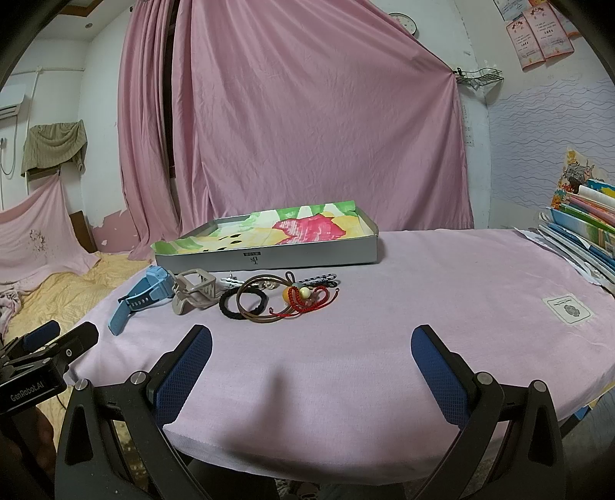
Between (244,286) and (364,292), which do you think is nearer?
(364,292)

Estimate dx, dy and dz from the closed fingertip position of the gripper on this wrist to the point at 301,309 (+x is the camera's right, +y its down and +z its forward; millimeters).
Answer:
(-8, 12, 95)

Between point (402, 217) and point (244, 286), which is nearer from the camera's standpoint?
point (244, 286)

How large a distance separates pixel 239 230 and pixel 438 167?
101.2 centimetres

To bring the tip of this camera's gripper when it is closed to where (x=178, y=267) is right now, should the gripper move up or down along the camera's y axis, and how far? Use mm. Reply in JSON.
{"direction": "up", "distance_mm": 24}

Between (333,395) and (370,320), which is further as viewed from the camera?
(370,320)

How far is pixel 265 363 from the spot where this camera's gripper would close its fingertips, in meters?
0.07

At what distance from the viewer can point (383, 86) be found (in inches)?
35.26

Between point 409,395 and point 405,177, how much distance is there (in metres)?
1.10

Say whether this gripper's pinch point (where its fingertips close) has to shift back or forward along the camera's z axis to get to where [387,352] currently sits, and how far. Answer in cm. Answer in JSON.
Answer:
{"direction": "forward", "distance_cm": 3.4}

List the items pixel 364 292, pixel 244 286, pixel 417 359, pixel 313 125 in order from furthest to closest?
1. pixel 313 125
2. pixel 244 286
3. pixel 364 292
4. pixel 417 359

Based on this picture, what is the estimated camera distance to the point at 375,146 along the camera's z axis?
3.322 ft

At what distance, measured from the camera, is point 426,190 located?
1.02 m

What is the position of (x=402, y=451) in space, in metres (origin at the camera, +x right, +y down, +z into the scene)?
(0.050, 0.103, 0.087)

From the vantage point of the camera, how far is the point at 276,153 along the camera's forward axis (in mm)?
1064

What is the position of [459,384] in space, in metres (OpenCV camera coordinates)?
(0.051, 0.043, 0.060)

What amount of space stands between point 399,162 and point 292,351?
1.10m

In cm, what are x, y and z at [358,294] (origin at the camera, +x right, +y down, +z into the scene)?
(5.1, 3.7, 24.2)

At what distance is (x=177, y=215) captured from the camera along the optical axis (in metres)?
1.42

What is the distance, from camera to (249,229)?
1.694ft

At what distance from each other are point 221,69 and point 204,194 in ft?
2.38

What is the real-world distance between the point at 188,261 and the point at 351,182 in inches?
36.57

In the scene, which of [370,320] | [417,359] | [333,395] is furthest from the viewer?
[370,320]

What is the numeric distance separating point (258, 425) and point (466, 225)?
1.34 metres

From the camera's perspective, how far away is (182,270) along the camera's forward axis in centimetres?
32.6

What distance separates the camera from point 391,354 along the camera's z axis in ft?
0.53

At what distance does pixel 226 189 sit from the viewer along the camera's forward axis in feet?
3.56
